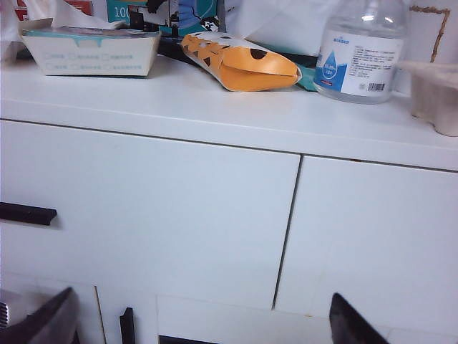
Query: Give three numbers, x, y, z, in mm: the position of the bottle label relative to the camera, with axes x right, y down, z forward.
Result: (117, -101, 313)
